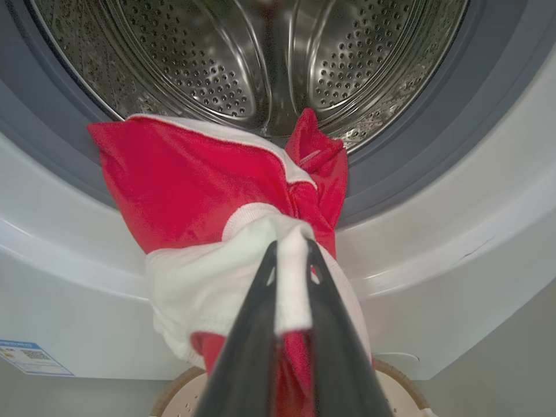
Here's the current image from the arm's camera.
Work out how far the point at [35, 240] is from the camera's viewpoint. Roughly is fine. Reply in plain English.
From the viewpoint of this photo, the point at [35, 240] is 0.22 m away.
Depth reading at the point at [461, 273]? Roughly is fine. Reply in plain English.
Along the camera's viewing axis, the point at [461, 273] is 0.23 m out.
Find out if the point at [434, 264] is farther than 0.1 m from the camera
Yes.
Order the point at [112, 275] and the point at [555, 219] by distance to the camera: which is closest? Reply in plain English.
The point at [112, 275] and the point at [555, 219] differ in depth, and the closer of them is the point at [555, 219].
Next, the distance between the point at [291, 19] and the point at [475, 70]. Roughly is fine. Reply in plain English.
Between the point at [291, 19] and the point at [475, 70], the distance is 0.32 m.
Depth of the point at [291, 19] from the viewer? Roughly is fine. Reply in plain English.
The depth of the point at [291, 19] is 0.40 m.
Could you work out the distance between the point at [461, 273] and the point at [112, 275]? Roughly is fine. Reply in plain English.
The real-world distance between the point at [461, 273] and the point at [112, 275] is approximately 0.29 m.
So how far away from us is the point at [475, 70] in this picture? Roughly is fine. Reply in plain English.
By my estimate, the point at [475, 70] is 0.15 m from the camera.
